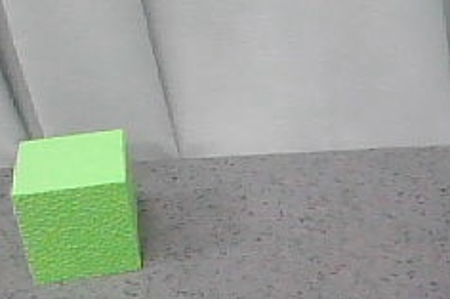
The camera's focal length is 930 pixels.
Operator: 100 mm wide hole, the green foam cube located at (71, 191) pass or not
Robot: yes
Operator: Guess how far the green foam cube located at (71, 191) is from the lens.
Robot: around 0.502 m
